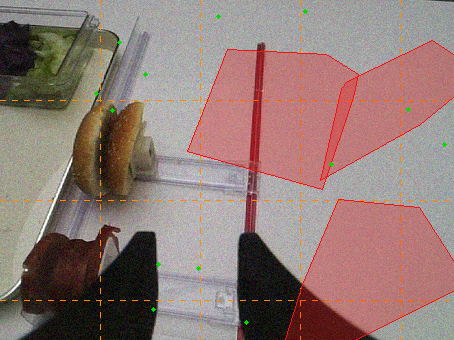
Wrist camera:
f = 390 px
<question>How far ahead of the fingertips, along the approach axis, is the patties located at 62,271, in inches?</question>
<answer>5.6 inches</answer>
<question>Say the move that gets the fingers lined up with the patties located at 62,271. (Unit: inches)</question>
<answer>Left by 3.9 inches / down by 4.5 inches</answer>
